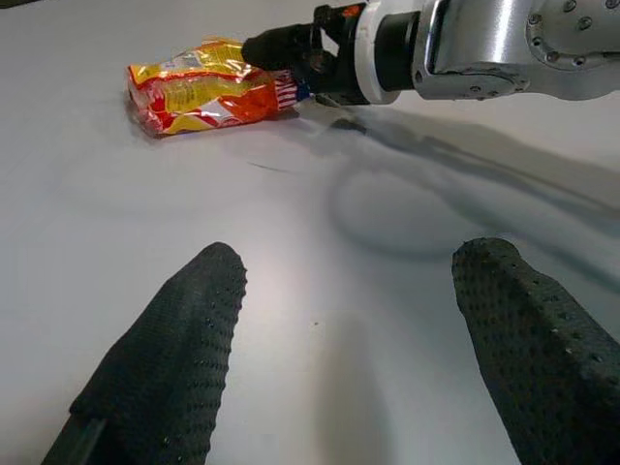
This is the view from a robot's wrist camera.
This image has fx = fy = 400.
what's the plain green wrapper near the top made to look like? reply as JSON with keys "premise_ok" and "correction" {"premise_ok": false, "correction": "The wrapper near the top isn't plain green, it's mostly red, orange and yellow with printing on it."}
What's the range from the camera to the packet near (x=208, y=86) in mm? 265 millimetres
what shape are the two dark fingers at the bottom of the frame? They're long and tapered, with rounded tips.
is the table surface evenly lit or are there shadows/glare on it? Not even, there's a soft glare near the middle and shadows on the right under the other arm.
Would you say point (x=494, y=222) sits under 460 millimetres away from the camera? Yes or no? yes
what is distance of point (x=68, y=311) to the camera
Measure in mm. 149 millimetres
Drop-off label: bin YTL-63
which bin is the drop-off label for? YTL-63
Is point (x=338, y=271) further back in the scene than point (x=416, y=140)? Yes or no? no
